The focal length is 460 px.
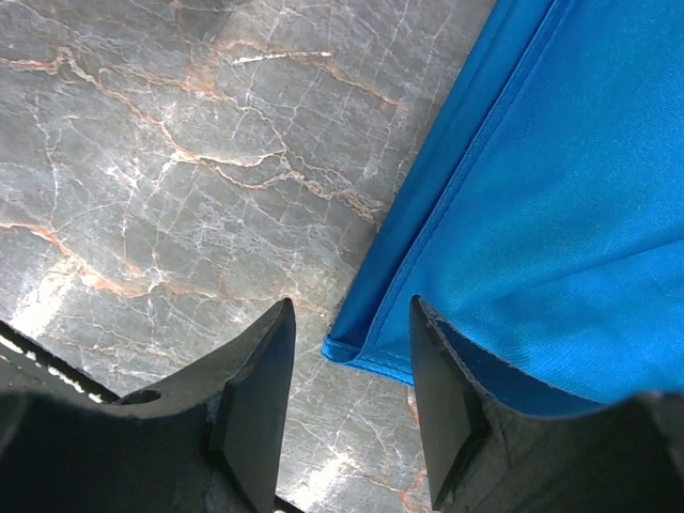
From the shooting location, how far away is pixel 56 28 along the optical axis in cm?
15.5

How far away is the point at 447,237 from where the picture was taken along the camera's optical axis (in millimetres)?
169

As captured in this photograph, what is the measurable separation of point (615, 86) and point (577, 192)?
0.120 ft

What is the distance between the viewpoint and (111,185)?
17.4cm

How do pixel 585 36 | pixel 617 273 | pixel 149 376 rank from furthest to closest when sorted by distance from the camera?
pixel 149 376 → pixel 617 273 → pixel 585 36

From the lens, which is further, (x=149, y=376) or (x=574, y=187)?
(x=149, y=376)

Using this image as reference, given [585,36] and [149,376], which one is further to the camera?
[149,376]

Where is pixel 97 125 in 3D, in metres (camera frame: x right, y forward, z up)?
(-0.086, 0.166, 0.046)

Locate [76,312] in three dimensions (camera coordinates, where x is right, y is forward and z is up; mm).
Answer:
(-110, 195, -23)

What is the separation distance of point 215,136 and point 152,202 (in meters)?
0.036

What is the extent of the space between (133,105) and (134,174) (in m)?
0.025

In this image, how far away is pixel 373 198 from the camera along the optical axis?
0.170 meters

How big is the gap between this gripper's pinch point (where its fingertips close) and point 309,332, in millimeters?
49

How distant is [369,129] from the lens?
16.2cm

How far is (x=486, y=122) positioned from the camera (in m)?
0.152

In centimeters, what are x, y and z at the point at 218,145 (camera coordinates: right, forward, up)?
(-4.4, 16.6, 3.9)

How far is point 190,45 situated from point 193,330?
0.110 m

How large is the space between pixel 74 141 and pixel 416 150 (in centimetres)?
12.3

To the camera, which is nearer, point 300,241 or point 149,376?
point 300,241

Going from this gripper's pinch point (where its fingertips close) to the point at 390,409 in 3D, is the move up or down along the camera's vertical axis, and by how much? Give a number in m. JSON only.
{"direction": "down", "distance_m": 0.051}

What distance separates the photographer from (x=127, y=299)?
0.191m

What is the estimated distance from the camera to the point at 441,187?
6.35 inches

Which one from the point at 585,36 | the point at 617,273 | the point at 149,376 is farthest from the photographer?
the point at 149,376

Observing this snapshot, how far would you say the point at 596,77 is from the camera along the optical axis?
0.486 feet

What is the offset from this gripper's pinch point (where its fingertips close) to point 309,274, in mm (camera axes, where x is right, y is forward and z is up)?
(-16, 33, 10)

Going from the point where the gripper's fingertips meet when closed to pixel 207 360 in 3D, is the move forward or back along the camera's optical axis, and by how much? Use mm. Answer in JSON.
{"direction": "back", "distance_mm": 53}
